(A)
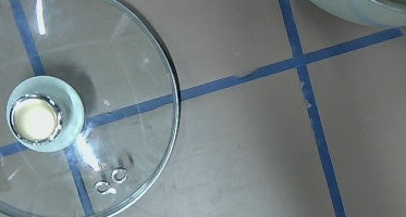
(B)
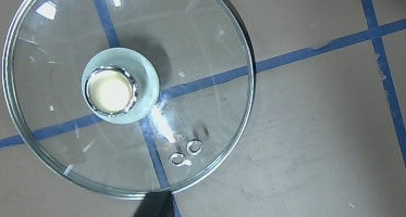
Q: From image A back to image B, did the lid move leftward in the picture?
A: no
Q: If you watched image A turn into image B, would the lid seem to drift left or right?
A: right
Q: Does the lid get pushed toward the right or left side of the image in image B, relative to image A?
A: right
